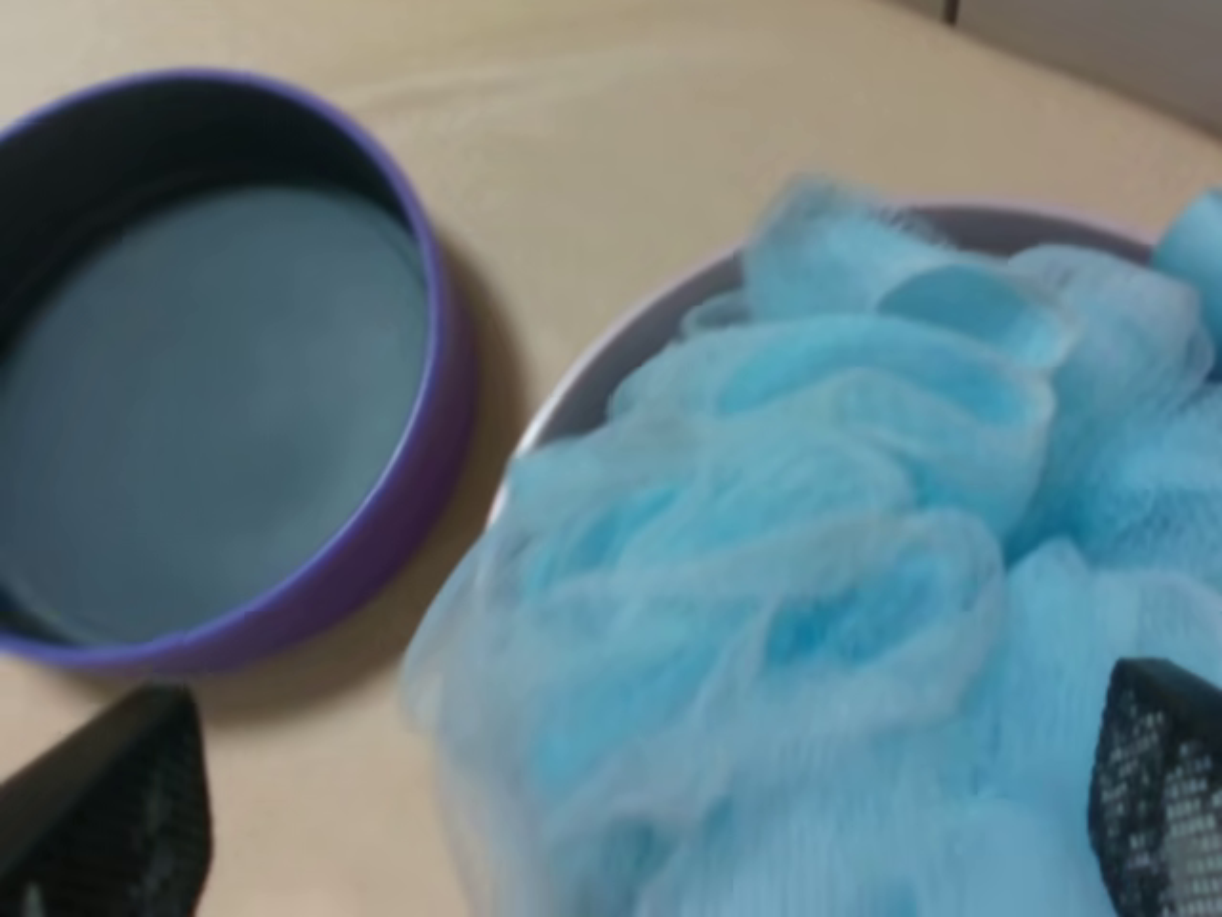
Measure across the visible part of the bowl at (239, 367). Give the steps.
Real span ≈ 13.8 cm
Edges: (237, 73), (237, 663)
Apparent span = 663 - 73 = 590 px
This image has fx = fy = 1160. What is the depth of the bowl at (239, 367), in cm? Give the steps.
Distance = focal length × real span / apparent span = 1160 × 13.8 / 590 = 27.1 cm
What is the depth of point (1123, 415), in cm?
20.8
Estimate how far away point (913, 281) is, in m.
0.201
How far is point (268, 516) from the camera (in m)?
0.278
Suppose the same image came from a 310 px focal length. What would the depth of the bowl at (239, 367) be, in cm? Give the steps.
Distance = focal length × real span / apparent span = 310 × 13.8 / 590 = 7.3 cm
